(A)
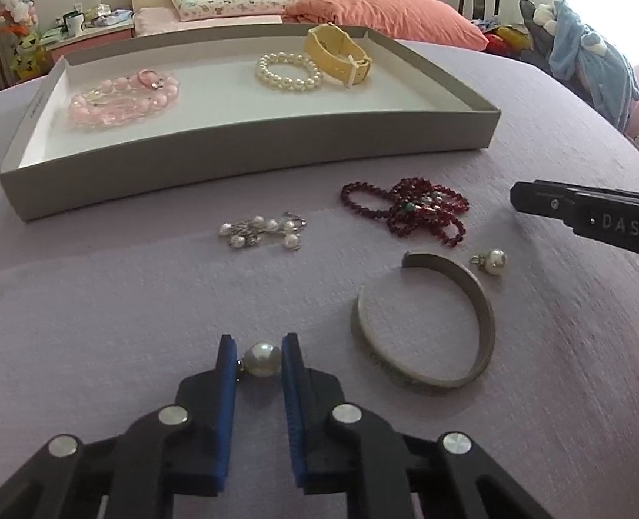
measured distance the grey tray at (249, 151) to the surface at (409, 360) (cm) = 12.7
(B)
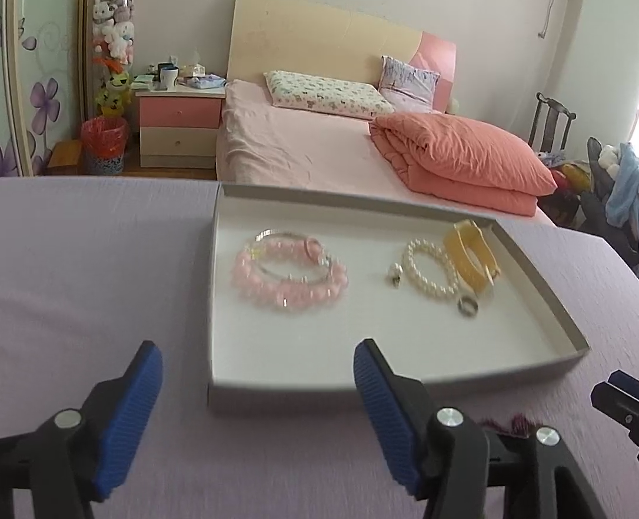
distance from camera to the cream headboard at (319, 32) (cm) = 182.0
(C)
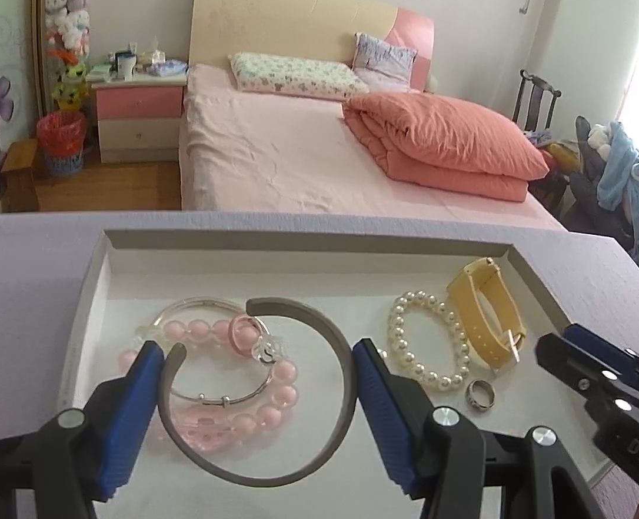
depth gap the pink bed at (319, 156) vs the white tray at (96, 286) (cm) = 95.7
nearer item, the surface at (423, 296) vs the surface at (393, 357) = surface at (393, 357)
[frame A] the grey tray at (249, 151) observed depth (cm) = 17.9
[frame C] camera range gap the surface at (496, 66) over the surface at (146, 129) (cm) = 75.5
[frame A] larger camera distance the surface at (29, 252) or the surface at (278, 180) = surface at (278, 180)
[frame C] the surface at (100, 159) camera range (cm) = 156.4
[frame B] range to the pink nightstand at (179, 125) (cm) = 169.9
